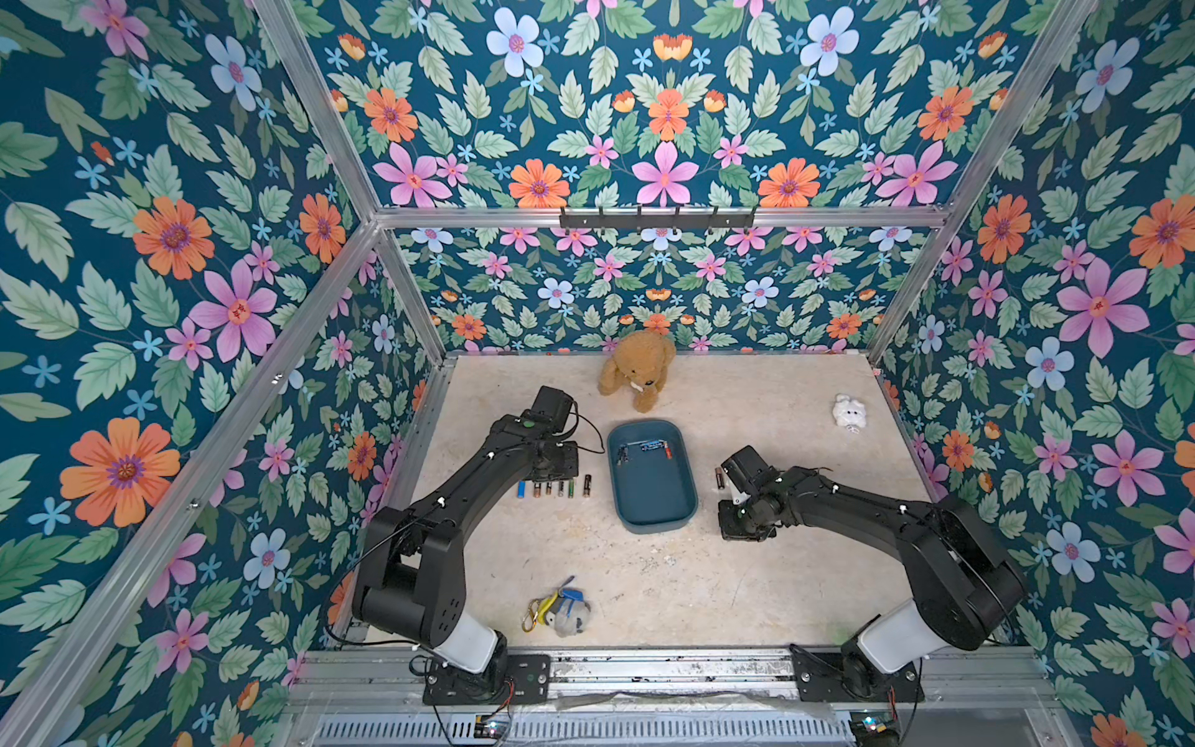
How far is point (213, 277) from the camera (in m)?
0.620
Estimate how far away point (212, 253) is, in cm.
61.6
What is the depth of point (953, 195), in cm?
92.3
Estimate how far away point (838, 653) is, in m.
0.767
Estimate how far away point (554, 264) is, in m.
1.058
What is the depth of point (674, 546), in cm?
89.9
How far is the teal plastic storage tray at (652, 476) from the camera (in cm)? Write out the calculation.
Endpoints: (613, 482), (690, 471)
Actual size ≈ 16.7 cm
Apparent size = √((690 − 613)² + (482 − 471)²) = 78 px
Focal length ≈ 460 px
Depth = focal length × actual size ÷ apparent size = 460 × 16.7 ÷ 78 = 98.5 cm
